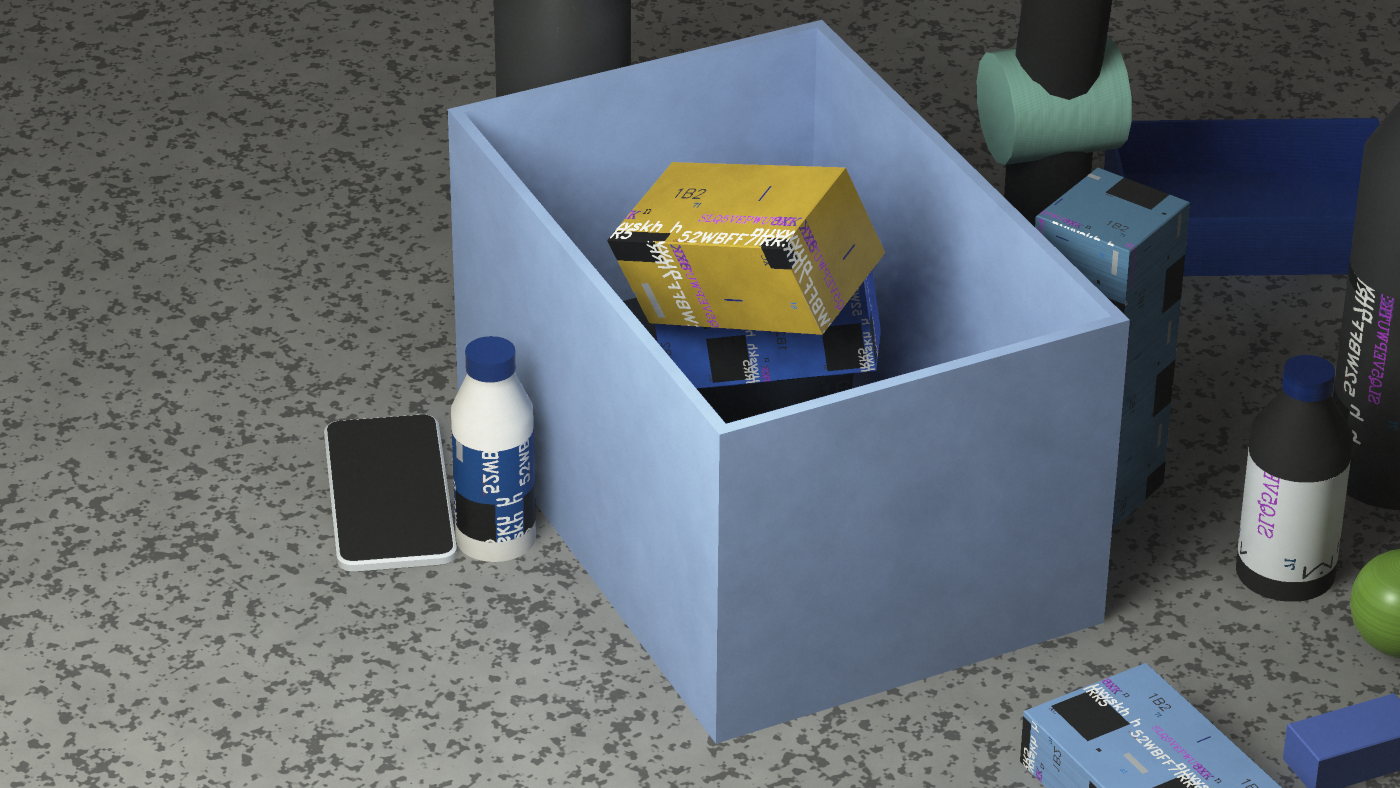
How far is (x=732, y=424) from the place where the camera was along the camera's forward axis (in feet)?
6.90

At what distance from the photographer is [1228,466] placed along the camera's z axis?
8.031ft

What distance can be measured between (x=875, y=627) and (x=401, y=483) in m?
0.35

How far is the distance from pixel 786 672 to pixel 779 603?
0.05 metres

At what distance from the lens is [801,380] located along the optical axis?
245.4cm

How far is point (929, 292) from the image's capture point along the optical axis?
7.894 feet

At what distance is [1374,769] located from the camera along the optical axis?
2.20 m

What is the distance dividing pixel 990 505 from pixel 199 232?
2.301ft

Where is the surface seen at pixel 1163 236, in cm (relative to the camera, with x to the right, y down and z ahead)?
(27.6, -9.4, 229.6)

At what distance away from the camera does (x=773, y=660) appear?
220.8cm

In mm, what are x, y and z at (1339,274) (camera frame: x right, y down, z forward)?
(437, -82, 2630)

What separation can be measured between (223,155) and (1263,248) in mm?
738

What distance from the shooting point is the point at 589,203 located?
245.4 cm

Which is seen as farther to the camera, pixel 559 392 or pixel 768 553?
pixel 559 392

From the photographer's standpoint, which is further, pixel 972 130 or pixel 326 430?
pixel 972 130

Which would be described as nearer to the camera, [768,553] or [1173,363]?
[768,553]

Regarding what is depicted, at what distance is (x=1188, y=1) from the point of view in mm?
2939
